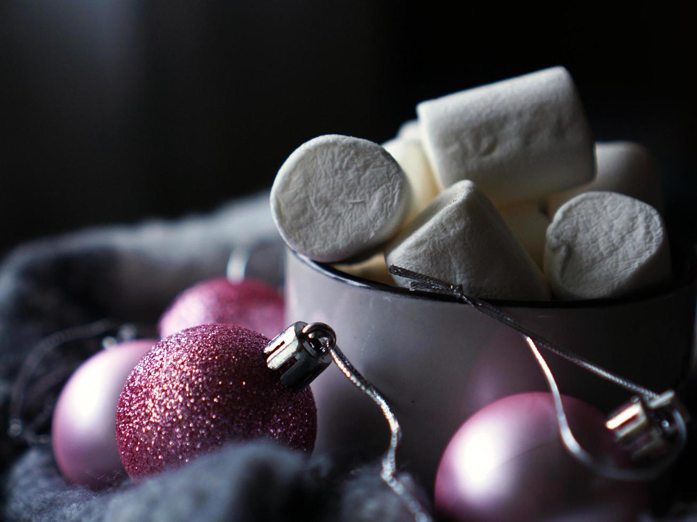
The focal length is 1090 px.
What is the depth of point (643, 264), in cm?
22.0
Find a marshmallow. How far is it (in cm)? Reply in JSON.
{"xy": [511, 136], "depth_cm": 24.3}
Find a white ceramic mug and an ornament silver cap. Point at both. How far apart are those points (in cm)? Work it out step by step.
White ceramic mug: at (475, 353), depth: about 21.3 cm
Ornament silver cap: at (301, 353), depth: about 20.9 cm
Difference in the image plane: about 3.4 cm
Depth difference = 21.3 - 20.9 = 0.4 cm
Total distance = sqrt(difference in the image plane^2 + depth difference^2) = sqrt(3.4^2 + 0.4^2) = 3.4 cm
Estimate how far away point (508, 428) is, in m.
0.201
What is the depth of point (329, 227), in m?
0.224
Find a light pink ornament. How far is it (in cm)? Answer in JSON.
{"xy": [94, 416], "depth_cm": 23.3}
